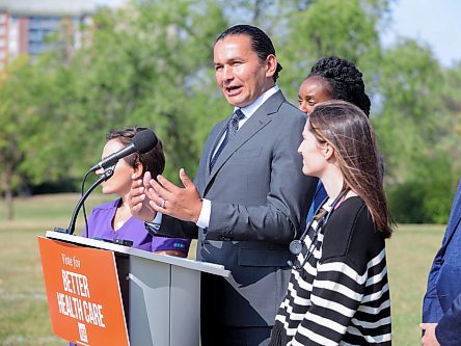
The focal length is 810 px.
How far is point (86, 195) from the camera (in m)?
3.494
